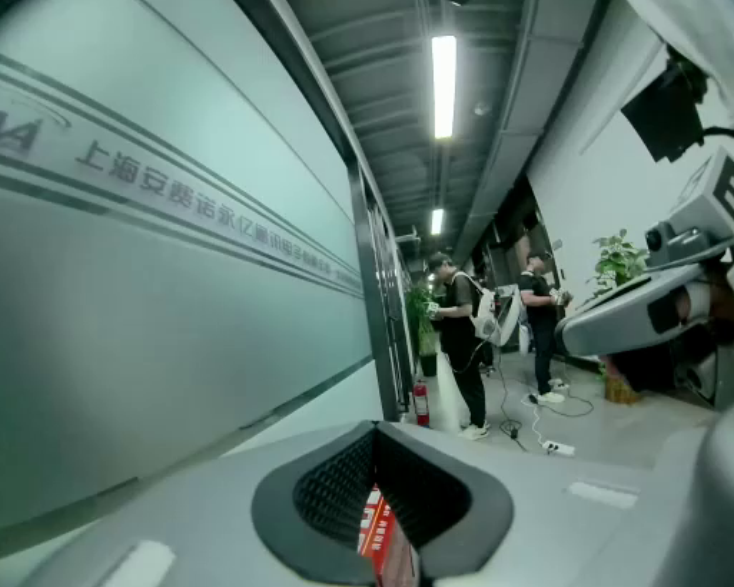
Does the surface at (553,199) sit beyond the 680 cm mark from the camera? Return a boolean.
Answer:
False
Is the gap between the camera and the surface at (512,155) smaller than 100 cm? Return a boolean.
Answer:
False
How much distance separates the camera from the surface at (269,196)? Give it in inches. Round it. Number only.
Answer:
26
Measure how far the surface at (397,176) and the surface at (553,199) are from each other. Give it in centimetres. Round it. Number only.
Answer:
267
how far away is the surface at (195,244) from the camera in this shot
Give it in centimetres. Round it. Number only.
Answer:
37
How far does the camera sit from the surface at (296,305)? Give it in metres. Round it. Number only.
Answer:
0.72
